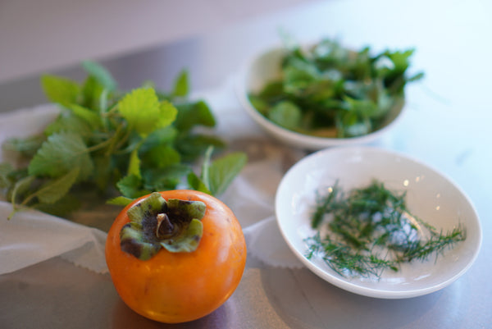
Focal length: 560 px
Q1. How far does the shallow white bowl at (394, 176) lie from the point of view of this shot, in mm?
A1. 361mm

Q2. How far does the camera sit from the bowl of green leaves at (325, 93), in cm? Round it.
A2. 39cm

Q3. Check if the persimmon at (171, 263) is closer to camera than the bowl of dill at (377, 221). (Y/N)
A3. Y

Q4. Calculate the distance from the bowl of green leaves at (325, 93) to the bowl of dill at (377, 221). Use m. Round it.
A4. 0.10m

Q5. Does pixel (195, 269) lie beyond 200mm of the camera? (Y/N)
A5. Y

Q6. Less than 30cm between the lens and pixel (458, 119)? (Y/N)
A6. N

